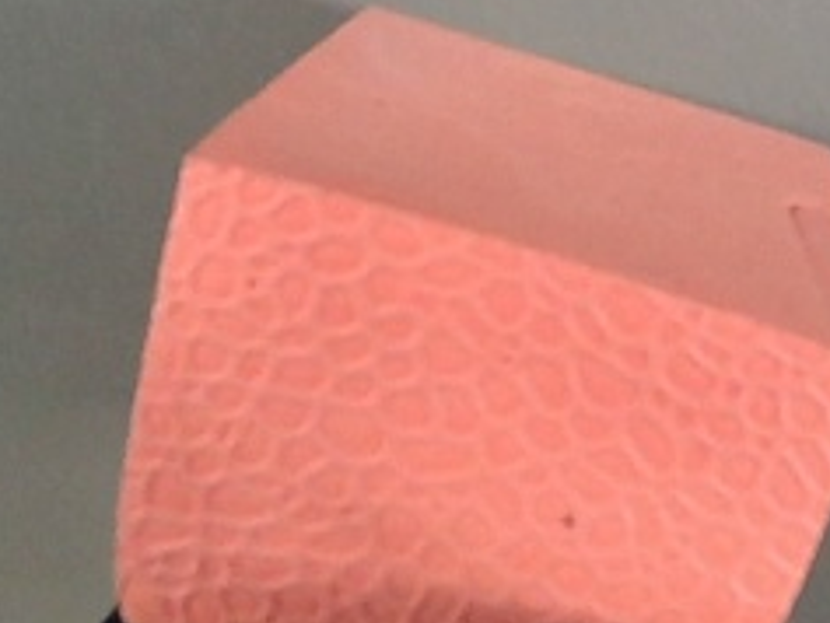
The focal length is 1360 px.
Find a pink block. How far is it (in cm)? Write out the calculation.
Position in the image: (516, 362)
Edges: (149, 343), (809, 556)
Apparent size = sqrt((809 - 149)^2 + (556 - 343)^2) = 694 px
Physical size ≈ 5.4 cm
Distance = focal length * physical size / apparent size = 1360 * 5.4 / 694 = 10.6 cm
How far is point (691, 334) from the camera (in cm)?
9.9
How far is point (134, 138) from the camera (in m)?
0.228
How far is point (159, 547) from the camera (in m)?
0.112
